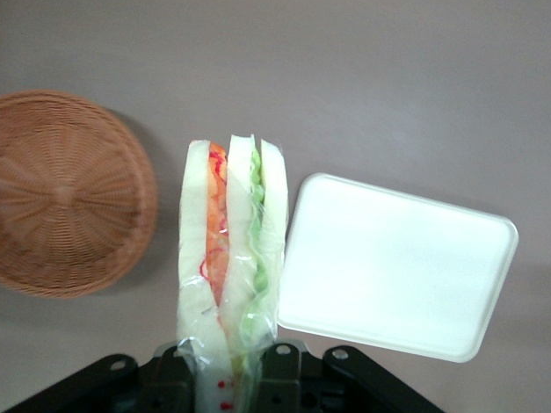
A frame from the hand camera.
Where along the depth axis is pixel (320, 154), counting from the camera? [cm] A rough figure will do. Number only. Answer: 55
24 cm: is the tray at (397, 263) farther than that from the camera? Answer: Yes
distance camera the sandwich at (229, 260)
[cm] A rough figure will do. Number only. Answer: 13
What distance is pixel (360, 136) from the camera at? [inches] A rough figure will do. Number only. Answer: 22
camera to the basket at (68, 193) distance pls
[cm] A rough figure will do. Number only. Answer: 52
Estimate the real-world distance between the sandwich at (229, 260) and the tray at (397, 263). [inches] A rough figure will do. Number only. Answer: 20
